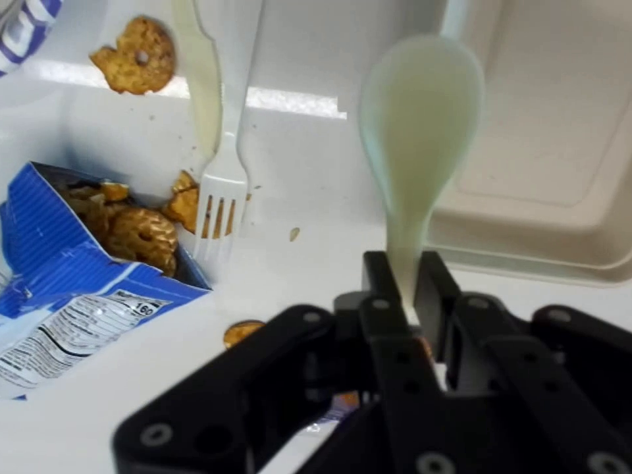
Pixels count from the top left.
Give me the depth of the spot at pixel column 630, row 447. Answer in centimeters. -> 7.6 centimetres
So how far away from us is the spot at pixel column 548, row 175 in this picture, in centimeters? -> 27.4 centimetres
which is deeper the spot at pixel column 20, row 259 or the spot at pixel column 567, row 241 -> The spot at pixel column 567, row 241
